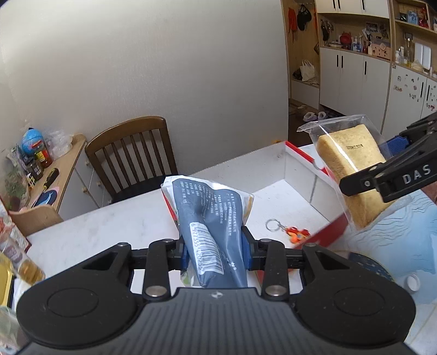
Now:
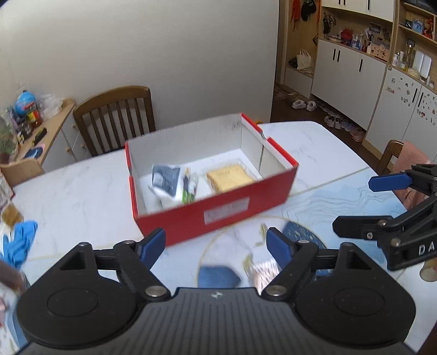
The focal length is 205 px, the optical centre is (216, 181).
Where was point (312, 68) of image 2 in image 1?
[317, 78]
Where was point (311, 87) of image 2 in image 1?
[319, 97]
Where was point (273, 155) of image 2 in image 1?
[329, 186]
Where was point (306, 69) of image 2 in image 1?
[311, 79]
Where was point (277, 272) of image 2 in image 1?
hidden
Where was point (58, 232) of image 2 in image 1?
hidden
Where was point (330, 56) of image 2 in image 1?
[334, 63]
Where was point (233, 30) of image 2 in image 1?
[243, 49]
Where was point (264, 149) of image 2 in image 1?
[317, 180]
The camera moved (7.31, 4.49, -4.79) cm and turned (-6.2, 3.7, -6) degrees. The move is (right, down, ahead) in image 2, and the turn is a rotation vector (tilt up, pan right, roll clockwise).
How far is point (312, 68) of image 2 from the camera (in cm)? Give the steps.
In image 1: (317, 78)
Lens distortion: too large to triangulate
Depth by eye ≈ 232.5 cm
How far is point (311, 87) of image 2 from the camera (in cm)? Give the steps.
In image 1: (319, 97)
Lens distortion: too large to triangulate
Depth by eye ≈ 236.9 cm
